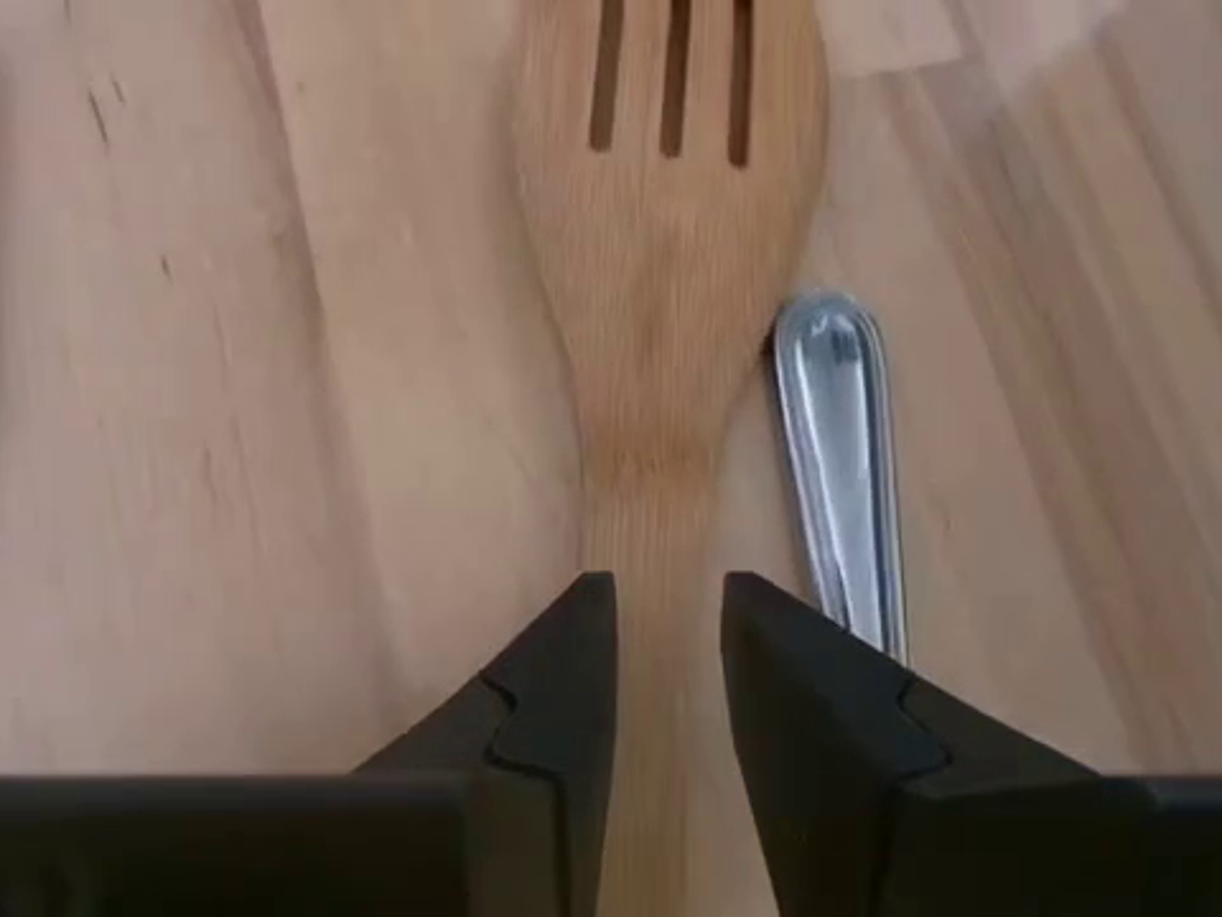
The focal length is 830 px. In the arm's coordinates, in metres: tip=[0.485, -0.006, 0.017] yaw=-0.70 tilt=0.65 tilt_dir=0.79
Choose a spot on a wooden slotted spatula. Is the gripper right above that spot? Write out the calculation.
Wooden slotted spatula: at (670, 281)
Where the gripper would land: (663, 619)
Error right in the picture ≈ 0.001 m
Error up in the picture ≈ 0.056 m
Picture right, in the arm's axes = (cos(yaw), sin(yaw)) = (cos(-0.70), sin(-0.70)) = (0.765, -0.644)
Picture up, in the arm's axes = (-sin(yaw), cos(yaw)) = (0.644, 0.765)
Move = error right × picture right + error up × picture up = 0.001 × (0.765, -0.644) + 0.056 × (0.644, 0.765) = (0.037, 0.042) m
New position = tip + move = (0.485, -0.006) + (0.037, 0.042) = (0.522, 0.036) m
Length of the move = √(0.037² + 0.042²) = 0.056 m
Lined up (within 0.02 m)? 0.056 ≥ 0.02, so no
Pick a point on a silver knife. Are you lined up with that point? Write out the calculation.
Silver knife: at (841, 485)
Where the gripper would land: (663, 619)
Error right in the picture ≈ 0.030 m
Error up in the picture ≈ 0.022 m
Picture right, in the arm's axes = (cos(yaw), sin(yaw)) = (cos(-0.70), sin(-0.70)) = (0.765, -0.644)
Picture up, in the arm's axes = (-sin(yaw), cos(yaw)) = (0.644, 0.765)
Move = error right × picture right + error up × picture up = 0.030 × (0.765, -0.644) + 0.022 × (0.644, 0.765) = (0.037, -0.002) m
New position = tip + move = (0.485, -0.006) + (0.037, -0.002) = (0.522, -0.008) m
Length of the move = √(0.037² + (-0.002)²) = 0.037 m
Lined up (within 0.02 m)? 0.037 ≥ 0.02, so no
